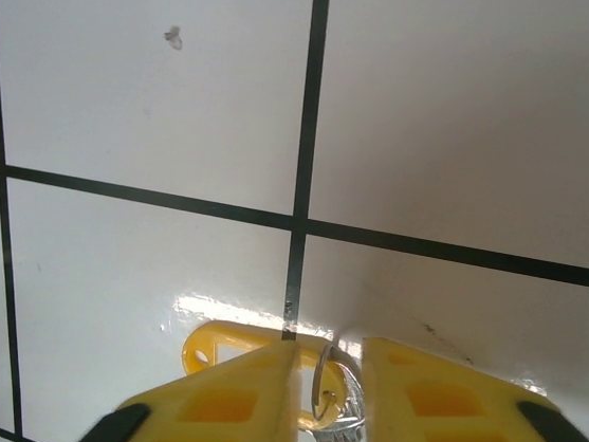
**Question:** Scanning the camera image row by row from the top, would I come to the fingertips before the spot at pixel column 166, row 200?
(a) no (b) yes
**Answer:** a

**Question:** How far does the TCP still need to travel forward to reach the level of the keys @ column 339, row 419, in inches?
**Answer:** 0.2 in

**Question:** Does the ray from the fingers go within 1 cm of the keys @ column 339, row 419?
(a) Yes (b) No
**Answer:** b

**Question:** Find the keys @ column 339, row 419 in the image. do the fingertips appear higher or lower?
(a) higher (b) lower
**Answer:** a

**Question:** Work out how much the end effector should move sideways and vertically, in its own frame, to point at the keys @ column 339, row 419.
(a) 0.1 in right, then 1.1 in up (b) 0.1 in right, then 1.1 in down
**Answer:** b

